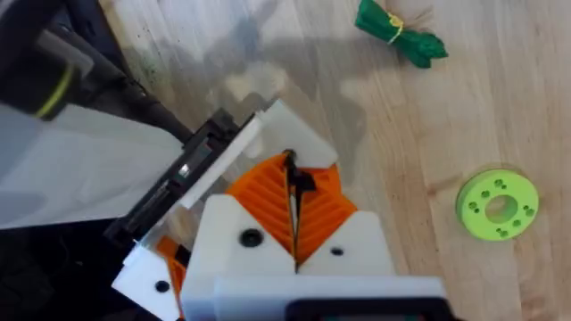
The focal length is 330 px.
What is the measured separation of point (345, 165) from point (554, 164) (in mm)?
246

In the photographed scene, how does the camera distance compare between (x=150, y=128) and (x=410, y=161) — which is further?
(x=410, y=161)

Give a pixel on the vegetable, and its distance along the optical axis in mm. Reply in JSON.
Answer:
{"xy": [399, 33], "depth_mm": 326}

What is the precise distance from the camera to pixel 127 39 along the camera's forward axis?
0.358m

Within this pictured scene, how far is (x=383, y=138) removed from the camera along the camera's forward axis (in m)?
0.382

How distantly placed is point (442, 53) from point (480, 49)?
61mm

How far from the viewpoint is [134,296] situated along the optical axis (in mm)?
232

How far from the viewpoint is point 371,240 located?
0.426 feet

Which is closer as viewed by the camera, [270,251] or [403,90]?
[270,251]

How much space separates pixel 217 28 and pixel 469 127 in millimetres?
305

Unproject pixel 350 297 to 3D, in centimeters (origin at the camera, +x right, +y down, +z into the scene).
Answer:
(1.8, 4.3, 10.0)

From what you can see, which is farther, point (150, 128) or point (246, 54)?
point (246, 54)

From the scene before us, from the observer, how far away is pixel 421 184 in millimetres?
397

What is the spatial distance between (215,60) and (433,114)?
253mm

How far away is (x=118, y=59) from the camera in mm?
359

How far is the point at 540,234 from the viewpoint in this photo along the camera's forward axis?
1.356 ft

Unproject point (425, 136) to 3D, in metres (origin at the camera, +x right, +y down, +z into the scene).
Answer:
(0.158, -0.022, 0.380)

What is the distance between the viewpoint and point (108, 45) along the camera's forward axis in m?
0.353
